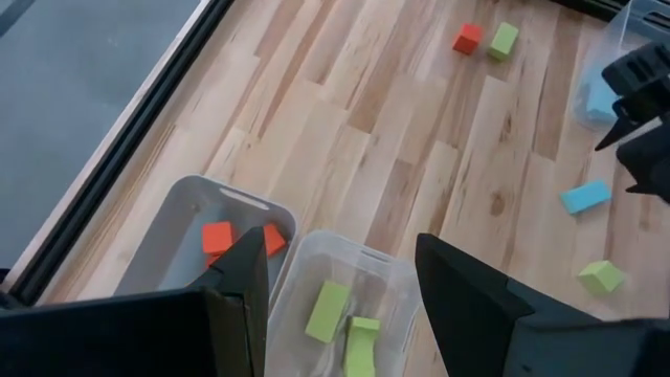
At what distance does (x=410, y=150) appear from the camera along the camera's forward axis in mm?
478

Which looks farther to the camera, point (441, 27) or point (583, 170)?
point (441, 27)

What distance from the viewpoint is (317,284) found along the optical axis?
1.326 ft

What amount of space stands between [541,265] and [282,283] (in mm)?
338

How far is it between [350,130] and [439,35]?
0.233 meters

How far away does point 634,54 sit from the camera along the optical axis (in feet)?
1.000

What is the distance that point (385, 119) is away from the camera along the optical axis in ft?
1.603

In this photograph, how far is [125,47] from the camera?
1.460 metres

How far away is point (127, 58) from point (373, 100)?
141.7cm

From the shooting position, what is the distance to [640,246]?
18.35 inches

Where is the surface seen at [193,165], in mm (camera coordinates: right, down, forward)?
(-188, -33, 441)

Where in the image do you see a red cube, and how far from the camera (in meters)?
(467, 39), 0.517 meters

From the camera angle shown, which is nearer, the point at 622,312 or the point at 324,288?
the point at 324,288

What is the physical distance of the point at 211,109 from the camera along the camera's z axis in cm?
46.7

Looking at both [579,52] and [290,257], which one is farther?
[579,52]

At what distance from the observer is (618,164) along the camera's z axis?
1.653ft

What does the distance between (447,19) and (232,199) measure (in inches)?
17.88

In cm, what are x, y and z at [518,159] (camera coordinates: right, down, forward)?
(26.4, -4.6, 49.0)
